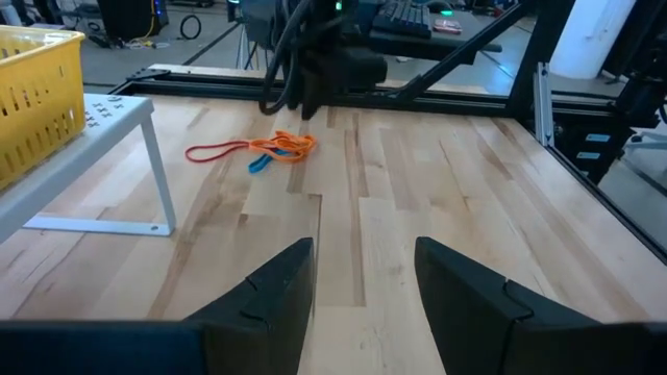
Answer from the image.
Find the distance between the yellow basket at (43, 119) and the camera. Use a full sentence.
From the lens, the yellow basket at (43, 119) is about 17.9 cm away.
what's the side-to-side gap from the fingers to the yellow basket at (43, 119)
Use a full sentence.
I need to move sideways to line up with the yellow basket at (43, 119), and the move is 16.8 cm to the left.
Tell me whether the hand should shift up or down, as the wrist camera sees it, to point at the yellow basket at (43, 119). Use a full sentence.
In the wrist camera image, pointing straight at the yellow basket at (43, 119) requires the gripper to move up.
